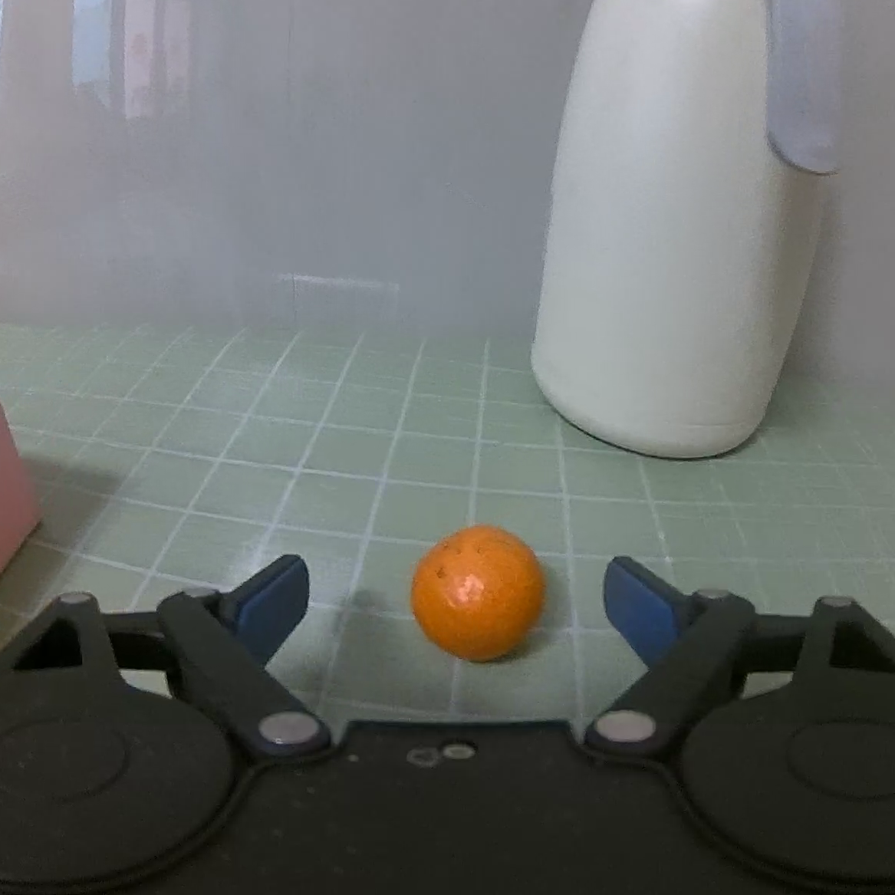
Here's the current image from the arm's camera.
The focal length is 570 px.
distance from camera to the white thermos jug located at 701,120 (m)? 0.170
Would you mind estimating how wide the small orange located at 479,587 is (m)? 0.037
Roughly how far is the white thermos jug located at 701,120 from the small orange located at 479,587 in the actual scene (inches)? 6.9
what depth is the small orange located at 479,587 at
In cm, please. 14.5
